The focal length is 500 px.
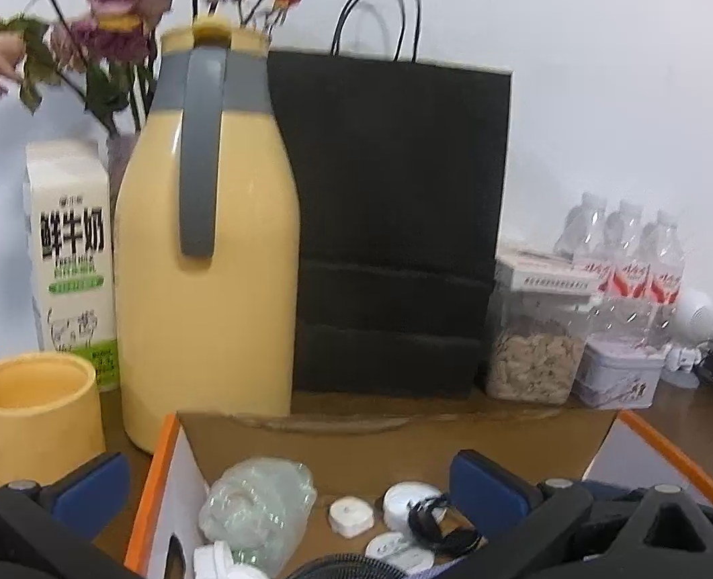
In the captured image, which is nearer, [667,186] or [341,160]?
[341,160]

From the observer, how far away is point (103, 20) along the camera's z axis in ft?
0.990

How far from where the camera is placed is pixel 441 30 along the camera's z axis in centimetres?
52.0

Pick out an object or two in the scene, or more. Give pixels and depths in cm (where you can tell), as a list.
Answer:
- yellow thermos jug (207, 258): 30.1 cm
- yellow mug (25, 420): 23.9 cm
- crumpled clear plastic bottle (261, 507)
- black paper bag (395, 218): 46.2 cm
- open cardboard box (388, 440): 30.8 cm
- milk carton (72, 258): 38.1 cm

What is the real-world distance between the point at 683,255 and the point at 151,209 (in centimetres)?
68.5

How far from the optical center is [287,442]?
29.5 cm

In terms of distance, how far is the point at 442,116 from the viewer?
17.26 inches

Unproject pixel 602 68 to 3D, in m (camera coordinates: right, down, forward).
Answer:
(0.321, -0.285, 0.544)

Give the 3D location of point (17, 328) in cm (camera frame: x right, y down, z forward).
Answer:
(-44.7, 4.5, 55.7)

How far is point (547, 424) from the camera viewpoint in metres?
0.330

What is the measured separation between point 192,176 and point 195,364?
128 mm

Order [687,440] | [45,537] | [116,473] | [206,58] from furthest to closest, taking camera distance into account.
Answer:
[687,440] → [206,58] → [116,473] → [45,537]

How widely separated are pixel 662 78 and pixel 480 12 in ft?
0.906

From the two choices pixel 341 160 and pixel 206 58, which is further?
pixel 341 160

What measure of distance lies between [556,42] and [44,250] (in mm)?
602

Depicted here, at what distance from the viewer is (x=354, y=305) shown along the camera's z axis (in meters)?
0.475

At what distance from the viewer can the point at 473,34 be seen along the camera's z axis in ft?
1.719

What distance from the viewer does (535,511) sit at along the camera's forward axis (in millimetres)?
83
